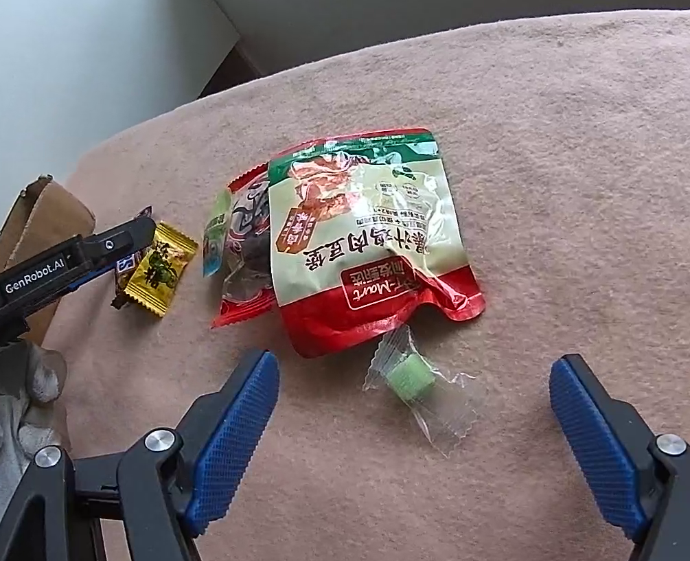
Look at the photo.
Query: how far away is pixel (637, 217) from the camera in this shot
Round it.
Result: Somewhere near 12 cm.
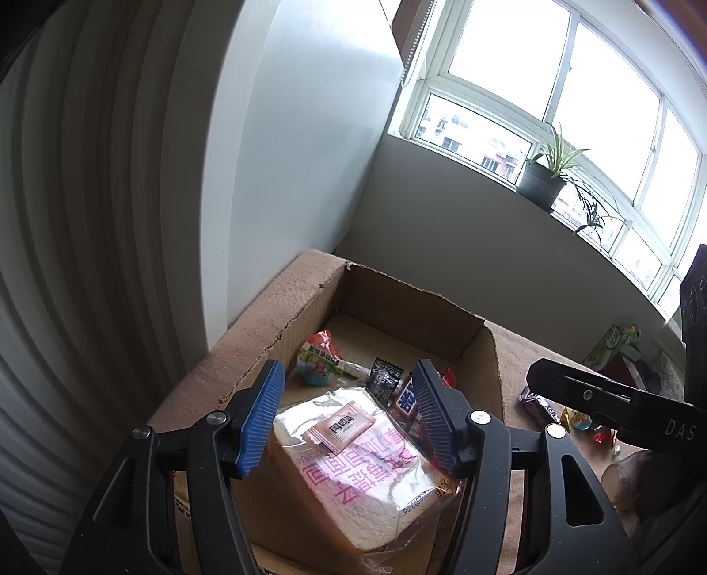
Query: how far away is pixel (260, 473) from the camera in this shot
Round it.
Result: Somewhere near 14 cm.
